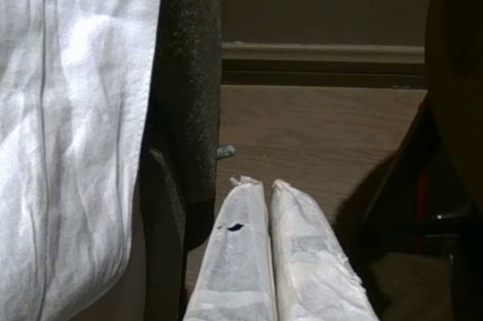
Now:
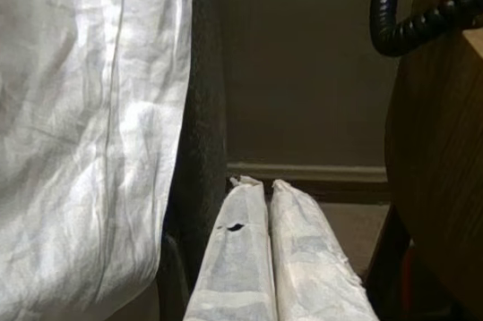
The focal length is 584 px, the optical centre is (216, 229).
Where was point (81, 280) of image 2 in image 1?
[7, 320]
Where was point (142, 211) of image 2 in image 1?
[101, 183]
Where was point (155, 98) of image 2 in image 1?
[114, 9]
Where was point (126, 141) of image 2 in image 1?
[73, 80]
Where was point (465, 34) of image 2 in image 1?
out of view
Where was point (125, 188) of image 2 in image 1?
[74, 153]
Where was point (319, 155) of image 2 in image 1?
[330, 31]
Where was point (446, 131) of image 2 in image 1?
out of view
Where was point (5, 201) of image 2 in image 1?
out of view
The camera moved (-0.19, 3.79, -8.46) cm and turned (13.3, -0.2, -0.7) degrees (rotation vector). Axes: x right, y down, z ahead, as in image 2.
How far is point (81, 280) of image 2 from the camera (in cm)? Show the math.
Same point in image 1: (7, 320)
Lens distortion: small
With the camera's turn undone = (7, 320) rotated by (-13.3, 0.2, 0.7) degrees = (-6, 464)
Disparity in y = 464 - 280 = 184 px
Pixels from centre = 464 - 229 = 235 px
Depth = (focal length × move down - pixels from centre × move ahead) / disparity = (584 × 3.79 - 235 × (-8.46)) / 184 = (2213.36 - (-1988.1)) / 184 = 4201.46 / 184 = 22.8 cm
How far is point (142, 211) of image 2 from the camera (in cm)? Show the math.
Same point in image 1: (101, 183)
Lens distortion: small
With the camera's turn undone = (101, 183) rotated by (-13.3, 0.2, 0.7) degrees = (102, 318)
Disparity in y = 318 - 211 = 107 px
Pixels from centre = 318 - 229 = 89 px
Depth = (focal length × move down - pixels from centre × move ahead) / disparity = (584 × 3.79 - 89 × (-8.46)) / 107 = (2213.36 - (-752.94)) / 107 = 2966.3 / 107 = 27.7 cm
